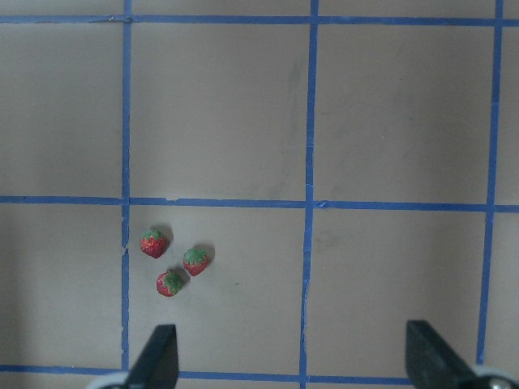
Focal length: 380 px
In this image, the strawberry at [154, 242] sits on the gripper's left.
